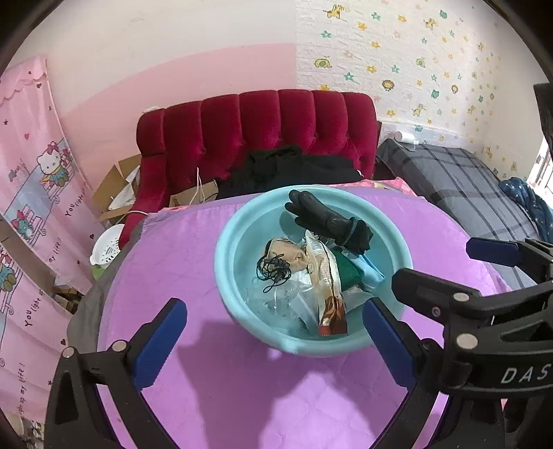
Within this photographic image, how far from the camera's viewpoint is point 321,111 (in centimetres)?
88.0

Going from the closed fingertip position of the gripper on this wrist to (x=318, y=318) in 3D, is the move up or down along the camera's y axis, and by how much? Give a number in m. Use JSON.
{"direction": "down", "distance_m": 0.066}

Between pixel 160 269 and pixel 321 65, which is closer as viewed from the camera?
pixel 160 269

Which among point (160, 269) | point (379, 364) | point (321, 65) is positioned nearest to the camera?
point (379, 364)

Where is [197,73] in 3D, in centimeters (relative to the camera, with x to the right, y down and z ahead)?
(-36.2, -80.0, 74.8)

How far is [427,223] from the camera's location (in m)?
0.404

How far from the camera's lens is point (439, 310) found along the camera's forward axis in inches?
2.50

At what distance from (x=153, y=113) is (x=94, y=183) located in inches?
27.25

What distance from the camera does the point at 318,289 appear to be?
278 mm

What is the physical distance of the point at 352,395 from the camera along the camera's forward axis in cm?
22.0

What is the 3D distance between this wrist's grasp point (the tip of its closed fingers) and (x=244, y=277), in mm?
176

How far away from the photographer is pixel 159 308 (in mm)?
305

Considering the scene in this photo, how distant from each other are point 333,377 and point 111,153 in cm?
143.2

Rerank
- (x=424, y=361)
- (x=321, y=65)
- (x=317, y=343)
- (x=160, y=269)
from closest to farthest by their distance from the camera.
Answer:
(x=424, y=361) < (x=317, y=343) < (x=160, y=269) < (x=321, y=65)

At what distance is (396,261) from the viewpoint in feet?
0.883

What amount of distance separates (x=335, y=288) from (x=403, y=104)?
1393 millimetres

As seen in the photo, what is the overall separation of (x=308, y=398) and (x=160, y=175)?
3.326 feet

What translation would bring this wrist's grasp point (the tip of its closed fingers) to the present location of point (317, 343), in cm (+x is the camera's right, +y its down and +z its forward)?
(4.6, 7.1, 6.3)

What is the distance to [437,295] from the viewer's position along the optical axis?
6.8 centimetres

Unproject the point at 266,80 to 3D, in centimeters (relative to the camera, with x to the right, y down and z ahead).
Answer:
(-2.7, -78.3, 84.2)

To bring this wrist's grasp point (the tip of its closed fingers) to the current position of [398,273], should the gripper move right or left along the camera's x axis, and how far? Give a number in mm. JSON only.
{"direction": "right", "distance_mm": 67}

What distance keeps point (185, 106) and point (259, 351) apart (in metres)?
1.029

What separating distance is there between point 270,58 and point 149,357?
114.7 cm

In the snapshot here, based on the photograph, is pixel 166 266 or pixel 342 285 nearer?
pixel 342 285

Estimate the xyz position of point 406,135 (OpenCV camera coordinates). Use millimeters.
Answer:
(855, -663, 1042)

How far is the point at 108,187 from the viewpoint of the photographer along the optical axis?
884 millimetres
